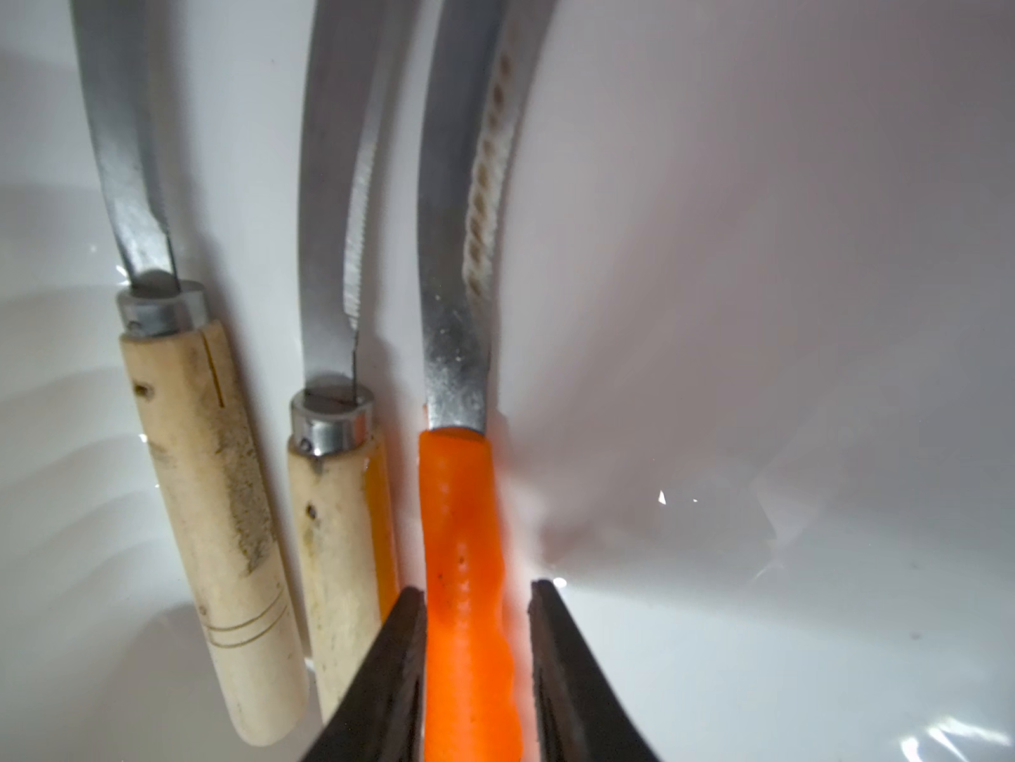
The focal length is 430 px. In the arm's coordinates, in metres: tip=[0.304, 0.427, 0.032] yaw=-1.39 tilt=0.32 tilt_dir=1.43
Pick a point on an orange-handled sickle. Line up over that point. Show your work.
Orange-handled sickle: pixel (459, 515)
Spot straight below the gripper: (481, 612)
Offset right in the picture ≈ -0.005 m
Offset up in the picture ≈ 0.023 m
Picture right, in the arm's axes = (cos(yaw), sin(yaw)) = (cos(-1.39), sin(-1.39)) = (0.180, -0.984)
Picture up, in the arm's axes = (-sin(yaw), cos(yaw)) = (0.984, 0.180)
Move = offset right × picture right + offset up × picture up = -0.005 × (0.180, -0.984) + 0.023 × (0.984, 0.180) = (0.022, 0.009) m
Target = tip + move = (0.304, 0.427) + (0.022, 0.009) = (0.326, 0.436) m
Distance to move = √(0.022² + 0.009²) = 0.024 m
Lined up already (within 0.02 m)? 0.024 ≥ 0.02, so no
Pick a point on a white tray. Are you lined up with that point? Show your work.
White tray: pixel (808, 331)
Spot straight below the gripper: (481, 612)
Offset right in the picture ≈ 0.051 m
Offset up in the picture ≈ 0.063 m
Picture right, in the arm's axes = (cos(yaw), sin(yaw)) = (cos(-1.39), sin(-1.39)) = (0.180, -0.984)
Picture up, in the arm's axes = (-sin(yaw), cos(yaw)) = (0.984, 0.180)
Move = offset right × picture right + offset up × picture up = 0.051 × (0.180, -0.984) + 0.063 × (0.984, 0.180) = (0.071, -0.039) m
Target = tip + move = (0.304, 0.427) + (0.071, -0.039) = (0.375, 0.388) m
Distance to move = √(0.071² + (-0.039)²) = 0.081 m
Lined up (within 0.02 m)? 0.081 ≥ 0.02, so no
